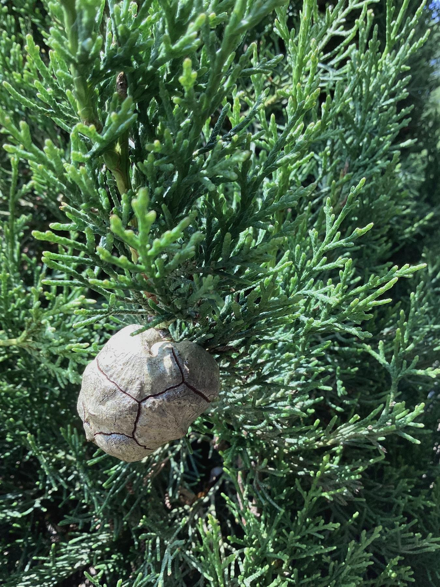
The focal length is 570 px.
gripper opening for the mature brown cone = 31 mm
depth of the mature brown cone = 118 mm
